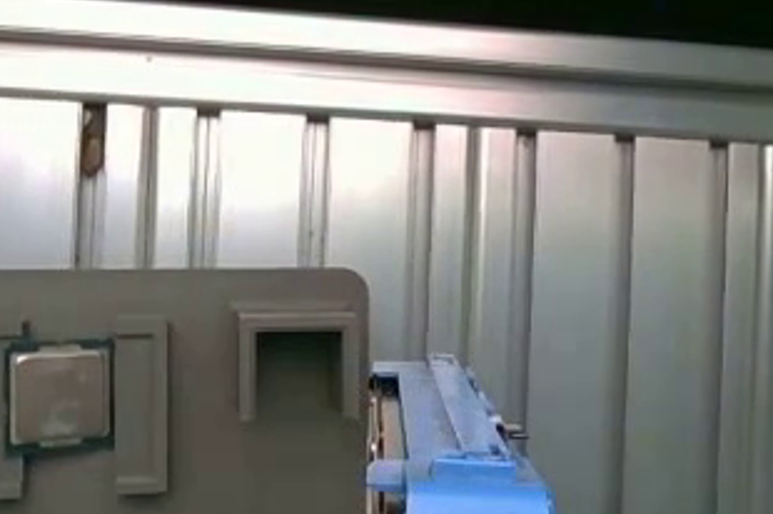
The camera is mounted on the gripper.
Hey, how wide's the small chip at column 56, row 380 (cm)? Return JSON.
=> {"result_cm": 3.1}
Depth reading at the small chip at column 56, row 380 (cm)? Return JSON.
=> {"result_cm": 33.1}
